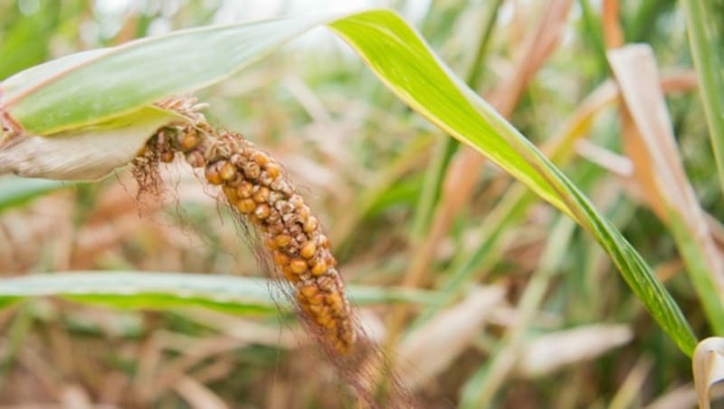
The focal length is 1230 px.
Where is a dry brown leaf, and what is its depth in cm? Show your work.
Location: (569, 347)
Edge pixels: (518, 363), (630, 329)
Size in the image = sqrt((630 - 518)**2 + (363 - 329)**2) = 117 px
Physical size ~ 14.0 cm
Distance = focal length * physical size / size in the image = 1230 * 14.0 / 117 = 147.2 cm
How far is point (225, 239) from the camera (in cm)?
182.5
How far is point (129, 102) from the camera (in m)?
0.765
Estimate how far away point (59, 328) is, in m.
1.679
